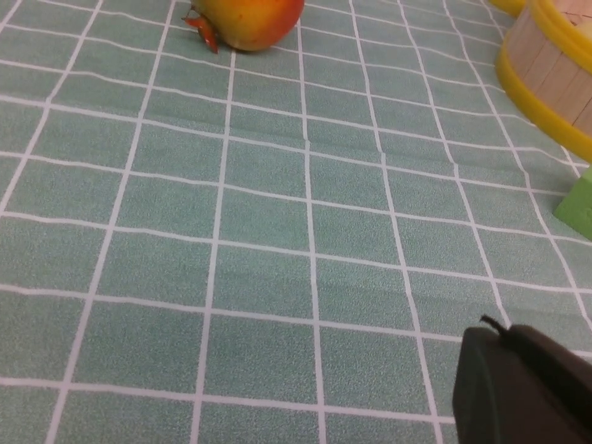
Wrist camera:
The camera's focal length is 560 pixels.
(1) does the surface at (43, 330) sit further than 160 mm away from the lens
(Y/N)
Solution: Y
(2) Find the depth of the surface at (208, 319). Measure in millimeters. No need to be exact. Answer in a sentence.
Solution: It's 230 mm away.
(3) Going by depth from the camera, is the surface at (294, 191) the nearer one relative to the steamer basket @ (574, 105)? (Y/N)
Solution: Y
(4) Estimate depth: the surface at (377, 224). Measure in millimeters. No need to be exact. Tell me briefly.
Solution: Estimated at 297 mm.
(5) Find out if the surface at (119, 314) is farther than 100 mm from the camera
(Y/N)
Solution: Y
